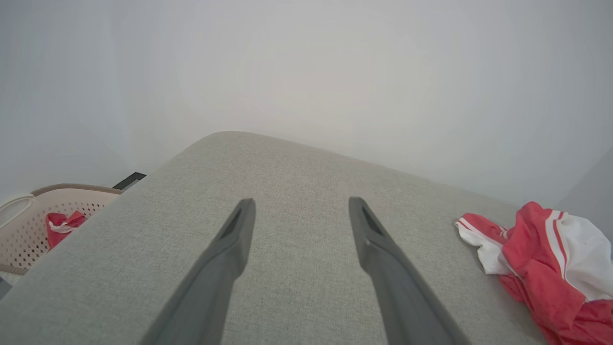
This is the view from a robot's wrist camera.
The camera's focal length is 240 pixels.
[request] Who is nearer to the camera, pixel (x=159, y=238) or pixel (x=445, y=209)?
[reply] pixel (x=159, y=238)
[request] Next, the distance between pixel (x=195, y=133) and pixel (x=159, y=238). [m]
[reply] approx. 0.501m
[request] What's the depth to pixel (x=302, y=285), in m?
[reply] approx. 0.240m
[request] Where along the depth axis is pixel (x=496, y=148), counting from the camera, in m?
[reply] approx. 0.609m
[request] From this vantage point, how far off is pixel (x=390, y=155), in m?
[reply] approx. 0.643m
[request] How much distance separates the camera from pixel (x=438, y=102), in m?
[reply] approx. 0.565m
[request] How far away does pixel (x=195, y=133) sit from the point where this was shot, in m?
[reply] approx. 0.697m
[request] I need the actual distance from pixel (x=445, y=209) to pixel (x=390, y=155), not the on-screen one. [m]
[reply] approx. 0.281m
